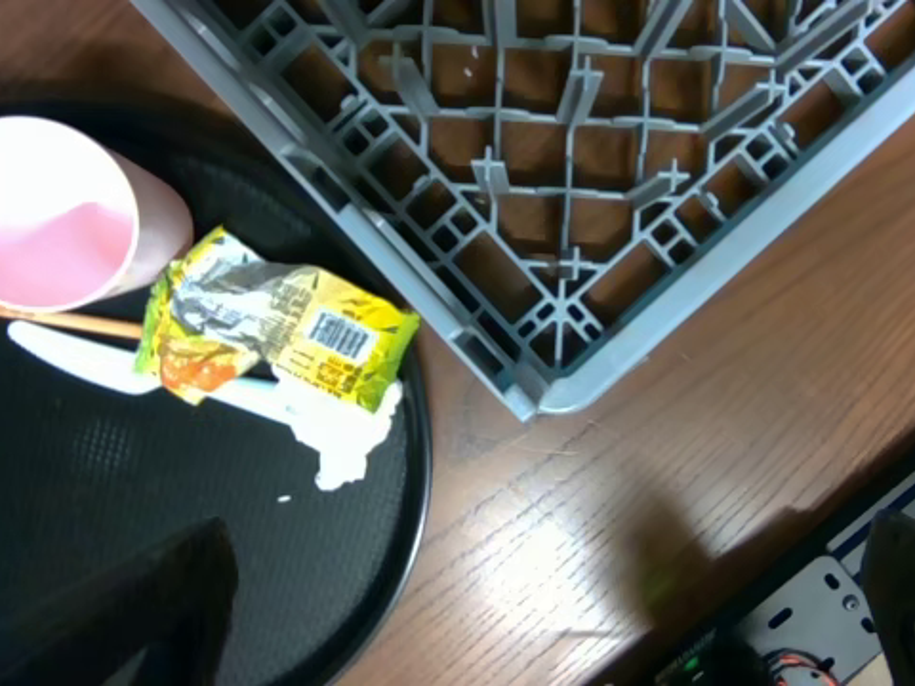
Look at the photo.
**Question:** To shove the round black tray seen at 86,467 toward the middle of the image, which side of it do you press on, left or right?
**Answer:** Left

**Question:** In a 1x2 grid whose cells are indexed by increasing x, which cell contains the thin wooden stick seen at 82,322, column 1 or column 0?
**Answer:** Column 0

